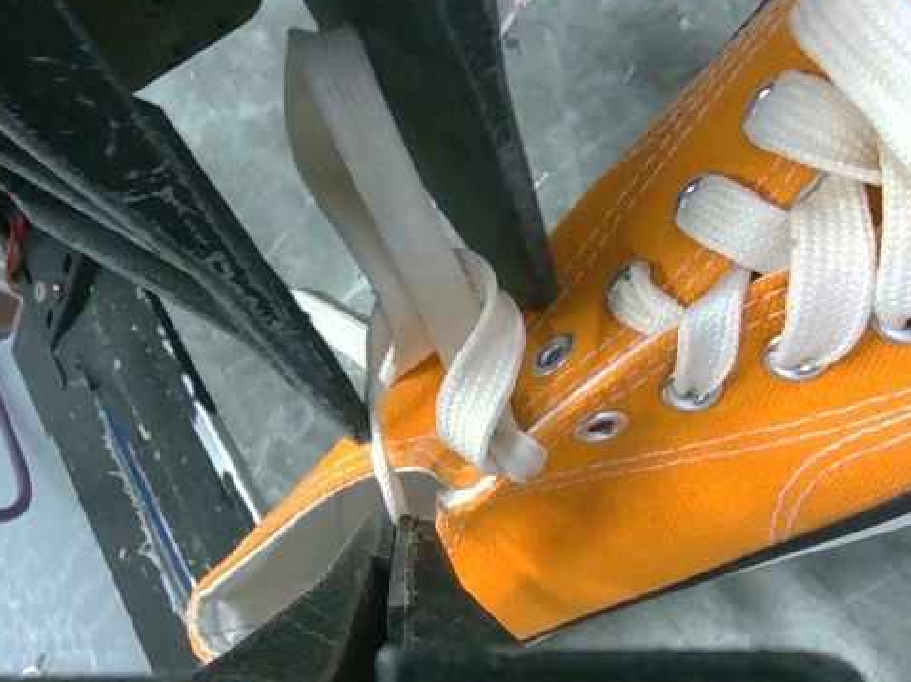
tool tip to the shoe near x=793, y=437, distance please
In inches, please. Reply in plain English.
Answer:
2.7 in from the fingertips.
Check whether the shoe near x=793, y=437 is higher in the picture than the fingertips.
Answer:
Yes.
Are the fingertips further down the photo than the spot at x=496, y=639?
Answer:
No.
